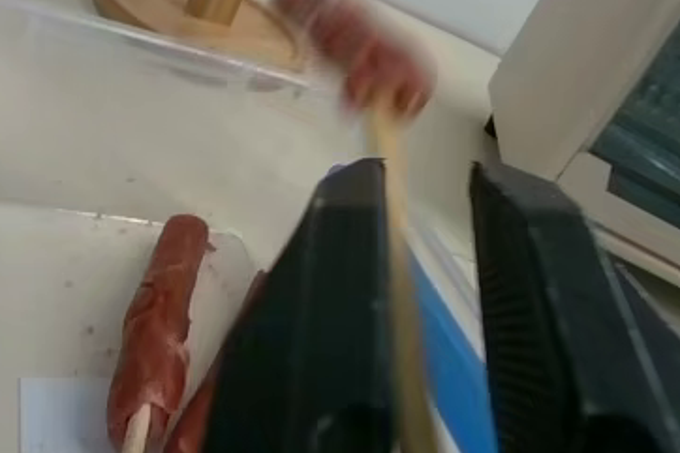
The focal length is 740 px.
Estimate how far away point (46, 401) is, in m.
0.174
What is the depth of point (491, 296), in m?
0.082
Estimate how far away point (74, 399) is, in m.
0.179
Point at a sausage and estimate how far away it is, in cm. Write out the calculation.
Position in the image: (154, 358)
Edge pixels: (124, 326), (185, 338)
Size in the image = √((185 - 124)² + (338 - 326)²) = 62 px
Physical size ≈ 1.6 cm
Distance = focal length × physical size / size in the image = 740 × 1.6 / 62 = 19.1 cm
